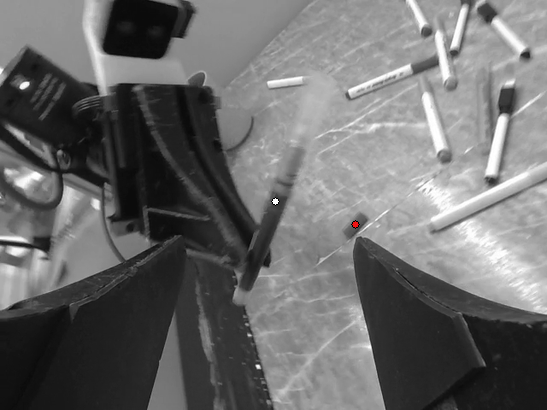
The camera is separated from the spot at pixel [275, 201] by 0.16 meters.
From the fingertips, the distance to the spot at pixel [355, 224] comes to 0.24 meters.
